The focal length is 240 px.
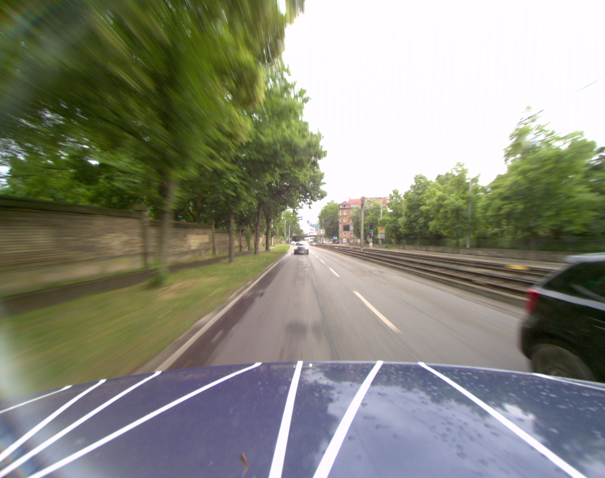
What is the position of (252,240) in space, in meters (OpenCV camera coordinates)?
(-7.19, 0.16, 33.83)

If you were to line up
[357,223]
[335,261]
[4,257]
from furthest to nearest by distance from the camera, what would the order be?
[357,223]
[335,261]
[4,257]

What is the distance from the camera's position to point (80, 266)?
7897mm

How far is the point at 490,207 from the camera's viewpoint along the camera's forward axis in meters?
22.5

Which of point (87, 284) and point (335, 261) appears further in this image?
point (335, 261)

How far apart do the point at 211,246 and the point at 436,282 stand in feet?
54.4

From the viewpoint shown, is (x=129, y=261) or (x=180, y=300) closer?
(x=180, y=300)

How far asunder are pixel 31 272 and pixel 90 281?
1820mm

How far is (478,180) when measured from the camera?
29046 mm

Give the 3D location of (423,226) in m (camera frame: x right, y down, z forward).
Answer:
(19.96, -2.02, 39.34)

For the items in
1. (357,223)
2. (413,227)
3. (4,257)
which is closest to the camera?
(4,257)

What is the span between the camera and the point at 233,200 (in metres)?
13.2

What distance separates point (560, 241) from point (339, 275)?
28.3 m

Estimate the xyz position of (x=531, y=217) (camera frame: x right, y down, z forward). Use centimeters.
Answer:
(1930, -175, 2009)

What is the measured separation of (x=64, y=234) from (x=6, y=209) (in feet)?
5.23

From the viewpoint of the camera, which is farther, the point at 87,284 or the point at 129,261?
the point at 129,261

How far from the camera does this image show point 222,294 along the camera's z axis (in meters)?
6.62

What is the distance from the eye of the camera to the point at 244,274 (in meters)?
9.77

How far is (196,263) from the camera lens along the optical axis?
15.3m

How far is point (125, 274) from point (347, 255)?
18495 mm

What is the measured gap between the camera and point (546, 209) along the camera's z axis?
19.5 metres

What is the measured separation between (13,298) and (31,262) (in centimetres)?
100

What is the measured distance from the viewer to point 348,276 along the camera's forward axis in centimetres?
1069
